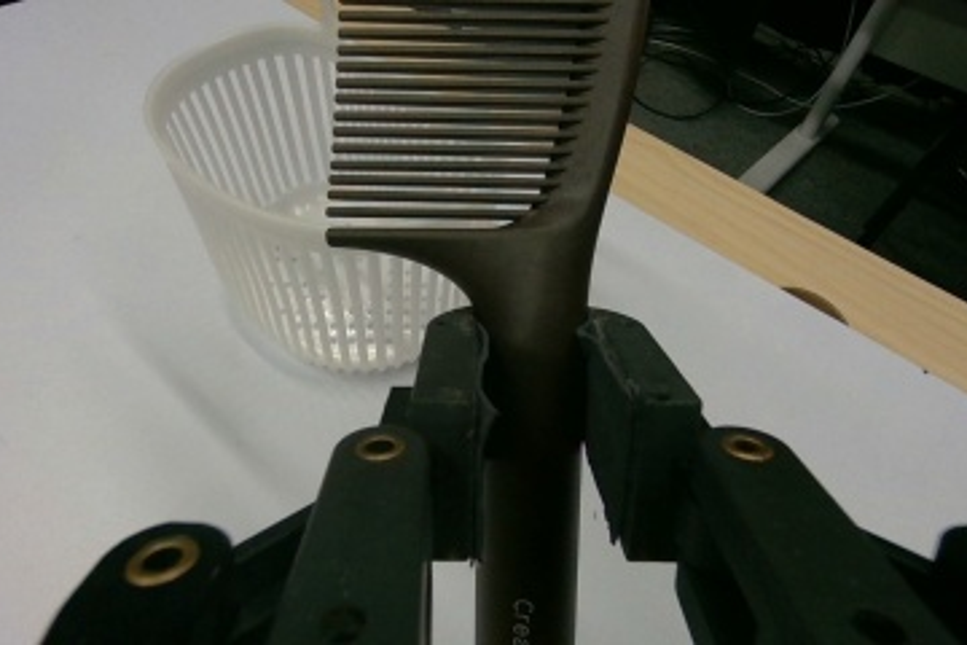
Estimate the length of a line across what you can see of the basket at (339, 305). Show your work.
True span ≈ 15.1 cm
Edge pixels: (217, 44), (382, 368)
Span in the image = √((382 − 217)² + (368 − 44)²) = 364 px
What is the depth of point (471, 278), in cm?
8.4
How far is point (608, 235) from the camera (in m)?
0.318
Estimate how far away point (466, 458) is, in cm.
7.1
